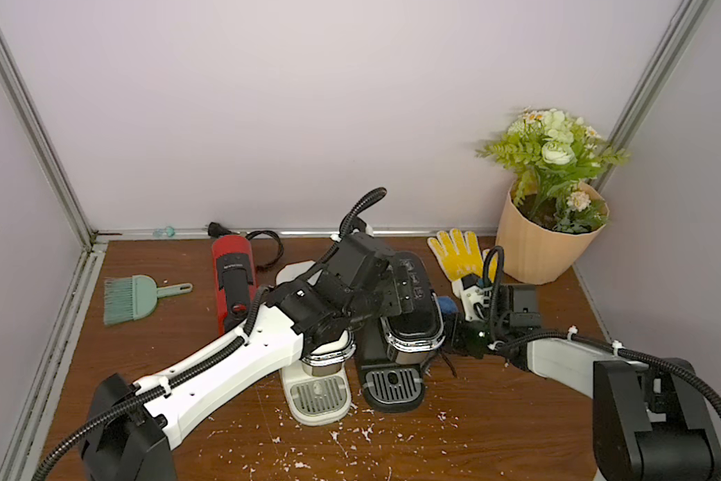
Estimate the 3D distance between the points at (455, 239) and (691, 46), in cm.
55.5
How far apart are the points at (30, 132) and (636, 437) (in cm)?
110.8
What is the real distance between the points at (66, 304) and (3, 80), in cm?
49.0
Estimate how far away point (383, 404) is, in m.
0.928
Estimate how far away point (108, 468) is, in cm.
49.0
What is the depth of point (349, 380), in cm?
96.2
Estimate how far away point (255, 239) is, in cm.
119.5
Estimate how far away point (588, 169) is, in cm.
94.3
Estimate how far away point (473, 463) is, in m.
0.880
